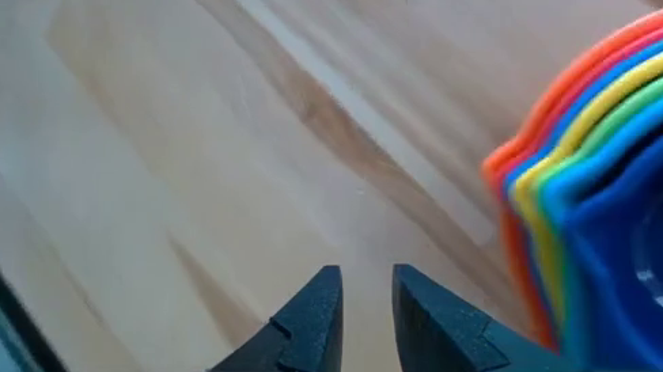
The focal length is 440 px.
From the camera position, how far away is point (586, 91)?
90mm

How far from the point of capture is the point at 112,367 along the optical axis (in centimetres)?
24.0

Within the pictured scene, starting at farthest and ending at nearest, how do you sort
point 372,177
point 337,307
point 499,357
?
point 372,177 > point 337,307 > point 499,357

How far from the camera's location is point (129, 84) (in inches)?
8.47

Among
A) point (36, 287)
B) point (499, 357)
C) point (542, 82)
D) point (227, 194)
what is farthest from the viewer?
point (36, 287)

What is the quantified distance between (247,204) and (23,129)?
0.156m

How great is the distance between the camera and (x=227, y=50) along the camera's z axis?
0.192m

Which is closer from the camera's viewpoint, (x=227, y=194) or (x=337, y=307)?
(x=337, y=307)

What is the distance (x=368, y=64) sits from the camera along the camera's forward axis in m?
0.168

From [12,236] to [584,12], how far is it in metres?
0.313

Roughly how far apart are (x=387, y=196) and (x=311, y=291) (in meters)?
0.088

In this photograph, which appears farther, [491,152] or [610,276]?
[491,152]

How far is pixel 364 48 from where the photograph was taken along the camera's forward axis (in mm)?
168

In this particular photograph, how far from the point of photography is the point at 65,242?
0.806 ft

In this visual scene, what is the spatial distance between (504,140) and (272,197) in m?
0.095

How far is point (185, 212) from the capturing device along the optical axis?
0.685 ft

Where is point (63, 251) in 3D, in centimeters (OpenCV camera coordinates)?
(-15.3, 3.8, 24.7)

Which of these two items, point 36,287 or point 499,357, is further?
point 36,287

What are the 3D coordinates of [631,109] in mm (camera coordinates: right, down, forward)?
(55, -14, 81)

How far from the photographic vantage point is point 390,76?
165 mm

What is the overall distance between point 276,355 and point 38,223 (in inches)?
9.92

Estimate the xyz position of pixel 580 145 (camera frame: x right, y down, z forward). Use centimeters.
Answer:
(4.9, -0.8, 8.7)

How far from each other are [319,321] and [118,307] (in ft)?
0.659
